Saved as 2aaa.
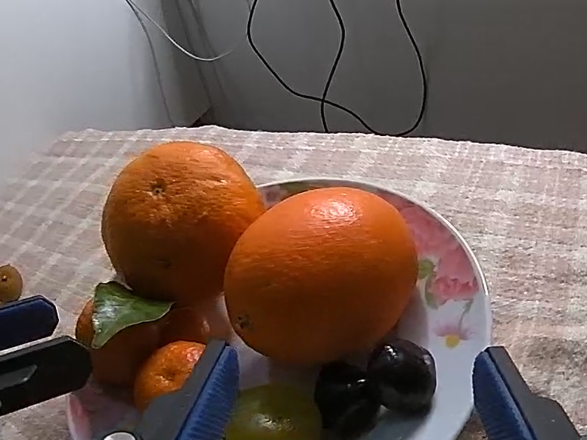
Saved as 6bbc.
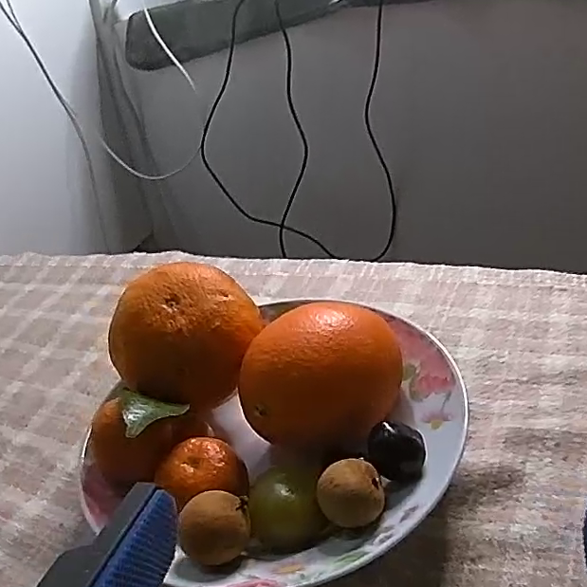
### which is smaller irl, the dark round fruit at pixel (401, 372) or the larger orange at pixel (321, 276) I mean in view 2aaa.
The dark round fruit

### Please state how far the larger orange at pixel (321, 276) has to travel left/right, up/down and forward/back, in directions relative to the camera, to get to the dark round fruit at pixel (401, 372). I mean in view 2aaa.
1.0 inches right, 1.2 inches down, 0.2 inches back

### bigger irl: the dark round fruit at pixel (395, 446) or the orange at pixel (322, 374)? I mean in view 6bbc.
The orange

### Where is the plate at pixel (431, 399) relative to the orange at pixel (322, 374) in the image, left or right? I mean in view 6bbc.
Right

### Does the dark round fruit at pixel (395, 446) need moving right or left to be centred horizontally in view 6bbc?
Left

